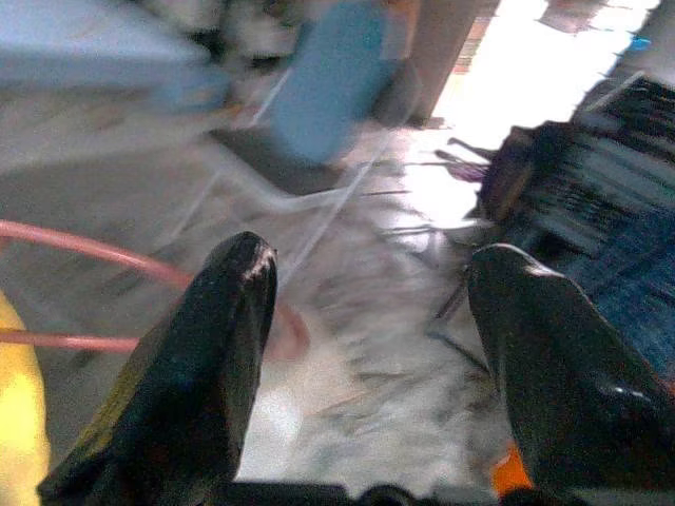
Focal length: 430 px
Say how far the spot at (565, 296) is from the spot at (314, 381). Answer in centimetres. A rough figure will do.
about 106 cm
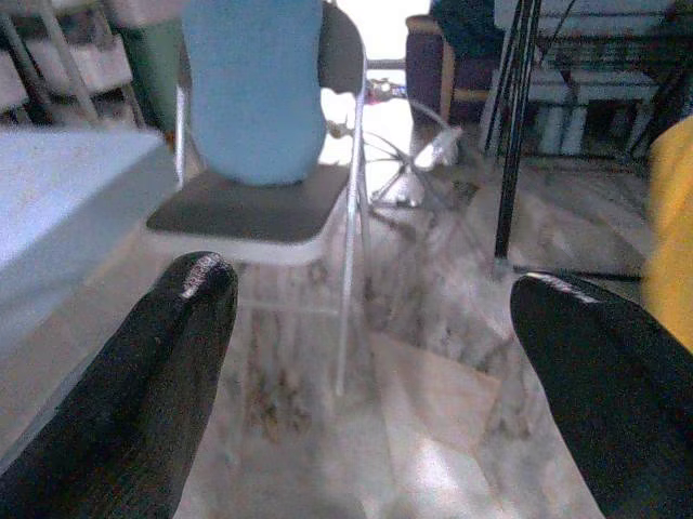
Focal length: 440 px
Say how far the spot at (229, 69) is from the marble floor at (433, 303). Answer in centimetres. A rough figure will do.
about 72 cm
